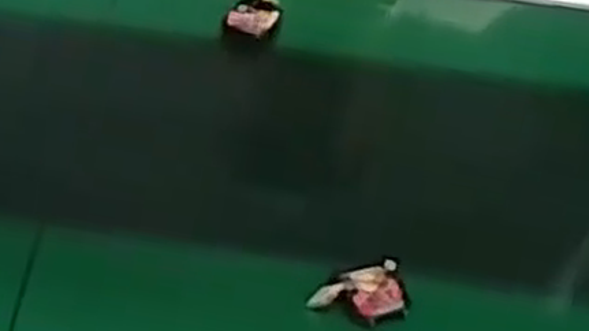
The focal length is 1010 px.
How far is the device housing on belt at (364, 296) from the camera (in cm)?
61.6
